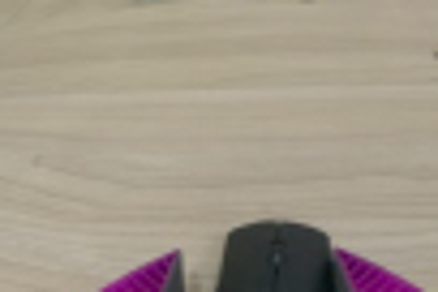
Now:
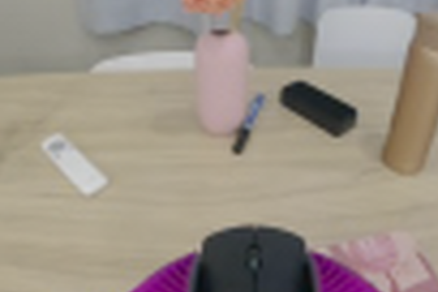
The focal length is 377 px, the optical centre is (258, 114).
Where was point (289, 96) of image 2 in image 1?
out of view
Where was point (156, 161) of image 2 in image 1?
out of view
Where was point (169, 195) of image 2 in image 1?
[385, 0]
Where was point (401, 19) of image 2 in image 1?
out of view
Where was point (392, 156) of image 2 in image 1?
out of view
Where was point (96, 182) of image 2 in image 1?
out of view
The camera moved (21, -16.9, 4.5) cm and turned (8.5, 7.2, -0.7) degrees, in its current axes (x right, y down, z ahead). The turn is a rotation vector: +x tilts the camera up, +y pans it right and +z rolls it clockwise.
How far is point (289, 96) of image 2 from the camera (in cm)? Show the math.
Match in image 1: out of view, so can't triangulate
Depth by eye ≈ 58.9 cm
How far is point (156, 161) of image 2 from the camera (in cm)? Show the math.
Match in image 1: out of view, so can't triangulate
Depth by eye ≈ 48.2 cm
